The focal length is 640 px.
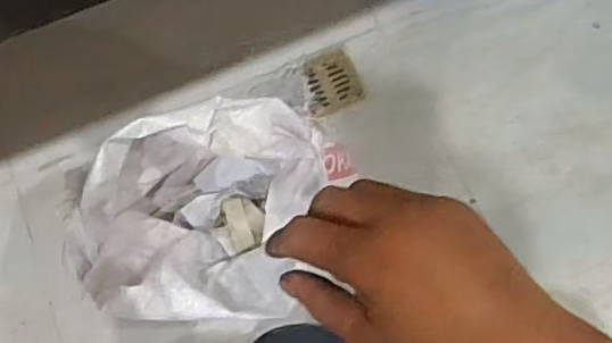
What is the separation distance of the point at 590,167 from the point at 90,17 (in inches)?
29.96

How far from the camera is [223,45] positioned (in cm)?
100.6

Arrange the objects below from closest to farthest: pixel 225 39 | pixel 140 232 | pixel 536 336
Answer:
pixel 536 336
pixel 140 232
pixel 225 39

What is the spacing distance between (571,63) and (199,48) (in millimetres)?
564

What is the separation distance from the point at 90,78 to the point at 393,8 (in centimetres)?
48.8

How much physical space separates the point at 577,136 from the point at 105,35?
71.5 centimetres

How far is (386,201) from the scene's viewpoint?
293 millimetres

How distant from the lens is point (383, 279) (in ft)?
0.908

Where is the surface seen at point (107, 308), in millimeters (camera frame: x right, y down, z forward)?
(-204, 141, 656)

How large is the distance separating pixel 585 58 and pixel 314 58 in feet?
1.316

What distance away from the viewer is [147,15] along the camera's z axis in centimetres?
98.0

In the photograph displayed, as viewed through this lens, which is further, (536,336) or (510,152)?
(510,152)

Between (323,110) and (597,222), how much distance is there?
16.28 inches

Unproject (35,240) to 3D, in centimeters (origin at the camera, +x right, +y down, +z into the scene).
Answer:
(-39.1, 10.0, 92.4)

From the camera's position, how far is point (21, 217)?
939mm

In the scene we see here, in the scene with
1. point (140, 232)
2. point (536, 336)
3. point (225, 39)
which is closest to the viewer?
point (536, 336)

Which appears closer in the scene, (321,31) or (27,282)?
(27,282)

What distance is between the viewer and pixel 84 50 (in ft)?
3.235

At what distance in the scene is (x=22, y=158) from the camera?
3.235 feet

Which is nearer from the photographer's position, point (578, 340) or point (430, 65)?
point (578, 340)

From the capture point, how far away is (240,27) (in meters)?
0.995

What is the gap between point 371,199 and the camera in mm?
301

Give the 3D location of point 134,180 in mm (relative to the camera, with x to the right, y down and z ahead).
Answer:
(-206, 10, 769)
